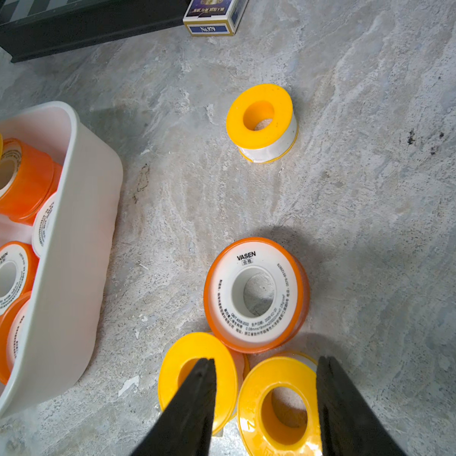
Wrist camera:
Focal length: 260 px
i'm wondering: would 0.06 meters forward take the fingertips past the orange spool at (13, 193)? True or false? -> False
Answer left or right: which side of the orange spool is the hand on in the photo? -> Right
